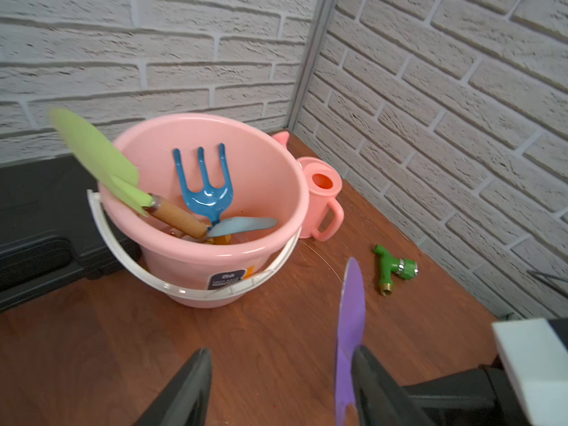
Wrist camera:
The spot at pixel (334, 154) is at a depth of 72.8 centimetres.
From the look of it, the spot at pixel (35, 116) is 37.3 centimetres from the camera.
In the depth comparison of the spot at pixel (332, 76) and the spot at pixel (132, 408), the closer one is the spot at pixel (132, 408).
Out of the spot at pixel (104, 342) and the spot at pixel (470, 135), the one further from the camera is the spot at pixel (470, 135).
Relative to the camera, the spot at pixel (203, 327) sits at a depth of 32.8 centimetres.
